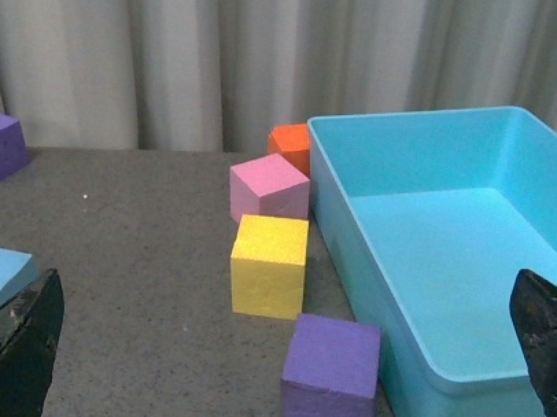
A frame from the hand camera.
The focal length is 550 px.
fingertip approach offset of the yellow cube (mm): 256
